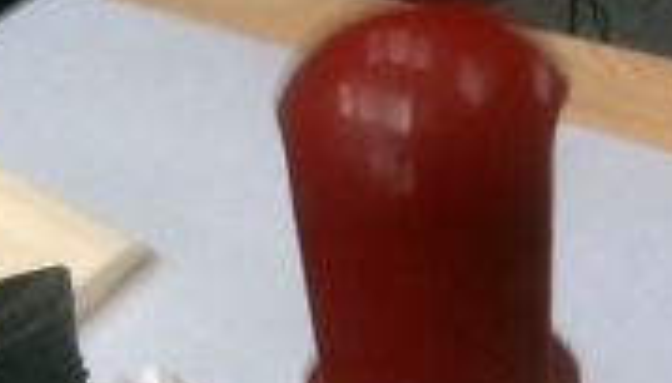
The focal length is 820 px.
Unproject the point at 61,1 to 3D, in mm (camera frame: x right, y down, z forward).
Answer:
(-192, -132, 597)

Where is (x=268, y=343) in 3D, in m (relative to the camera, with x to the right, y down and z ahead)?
(-0.027, 0.063, 0.333)

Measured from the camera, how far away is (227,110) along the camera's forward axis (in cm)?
46.0

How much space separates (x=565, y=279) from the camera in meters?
0.327

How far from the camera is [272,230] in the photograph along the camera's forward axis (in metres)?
0.382

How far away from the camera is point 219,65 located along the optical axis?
49.6 centimetres

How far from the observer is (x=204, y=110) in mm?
464

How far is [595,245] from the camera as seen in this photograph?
339mm

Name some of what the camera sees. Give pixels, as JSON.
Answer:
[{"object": "upright red-tipped handle", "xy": [437, 373]}, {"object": "glossy red plastic cap", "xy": [426, 234]}]

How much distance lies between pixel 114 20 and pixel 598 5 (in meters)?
1.267

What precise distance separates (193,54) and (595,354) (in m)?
0.315

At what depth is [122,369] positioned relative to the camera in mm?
337

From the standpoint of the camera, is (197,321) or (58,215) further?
(58,215)

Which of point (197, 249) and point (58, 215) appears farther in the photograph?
point (58, 215)

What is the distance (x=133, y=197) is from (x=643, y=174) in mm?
248

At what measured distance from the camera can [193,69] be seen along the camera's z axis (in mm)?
499

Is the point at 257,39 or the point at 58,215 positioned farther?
the point at 257,39

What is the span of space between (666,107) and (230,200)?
0.760 ft
